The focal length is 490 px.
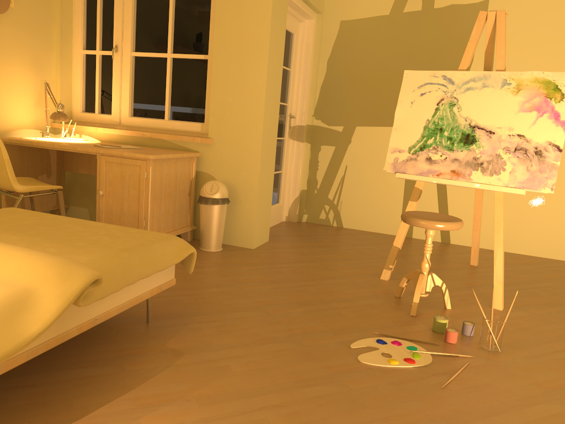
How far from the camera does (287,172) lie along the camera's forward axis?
505 centimetres

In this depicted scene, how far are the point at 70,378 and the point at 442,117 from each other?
8.62ft

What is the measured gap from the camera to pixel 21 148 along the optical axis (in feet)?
12.8

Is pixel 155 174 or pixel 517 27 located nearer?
pixel 155 174

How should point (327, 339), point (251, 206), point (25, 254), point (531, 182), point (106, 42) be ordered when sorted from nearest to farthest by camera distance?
point (25, 254)
point (327, 339)
point (531, 182)
point (251, 206)
point (106, 42)

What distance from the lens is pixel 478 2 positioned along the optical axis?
4.39 meters

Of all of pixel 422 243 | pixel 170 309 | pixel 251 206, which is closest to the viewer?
pixel 170 309

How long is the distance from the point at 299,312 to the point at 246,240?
53.4 inches

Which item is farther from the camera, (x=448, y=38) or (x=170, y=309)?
(x=448, y=38)

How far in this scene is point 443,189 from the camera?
4707 millimetres

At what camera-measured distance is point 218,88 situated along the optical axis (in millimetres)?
3824

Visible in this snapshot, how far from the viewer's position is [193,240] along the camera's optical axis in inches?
158

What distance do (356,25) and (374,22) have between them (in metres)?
0.18

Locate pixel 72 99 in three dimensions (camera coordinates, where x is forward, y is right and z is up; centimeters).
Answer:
(447, -192, 103)

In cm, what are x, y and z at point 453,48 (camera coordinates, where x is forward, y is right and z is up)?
(451, 158, 151)

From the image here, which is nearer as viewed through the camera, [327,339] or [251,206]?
[327,339]

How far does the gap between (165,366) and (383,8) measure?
13.1 feet

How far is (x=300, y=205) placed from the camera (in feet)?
17.0

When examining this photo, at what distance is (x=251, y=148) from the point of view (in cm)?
380

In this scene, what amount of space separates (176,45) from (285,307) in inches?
98.6

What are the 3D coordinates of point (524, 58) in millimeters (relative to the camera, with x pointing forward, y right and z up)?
(4326, 2144, 1359)

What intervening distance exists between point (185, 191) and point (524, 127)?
7.96 ft

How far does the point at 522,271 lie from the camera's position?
3.95 m
